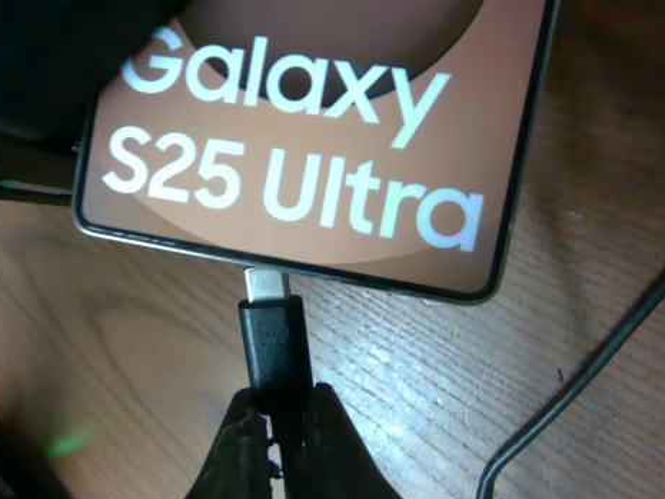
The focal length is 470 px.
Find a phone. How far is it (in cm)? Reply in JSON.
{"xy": [308, 129], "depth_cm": 7.6}
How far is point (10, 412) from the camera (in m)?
0.38
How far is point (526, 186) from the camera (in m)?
0.16
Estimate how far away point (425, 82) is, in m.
0.07
